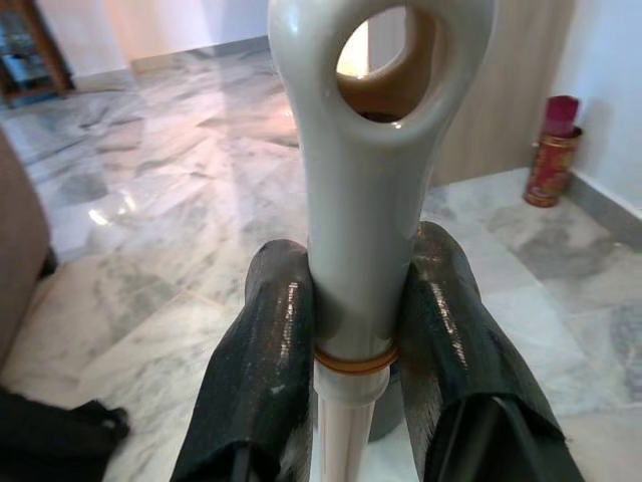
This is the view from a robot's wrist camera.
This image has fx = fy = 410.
the broom handle at <366, 201> depth	6.5cm
depth to pixel <328, 416>	11.4cm
measured depth of pixel <159, 273>	117.5cm
depth to pixel <573, 386>	82.6cm
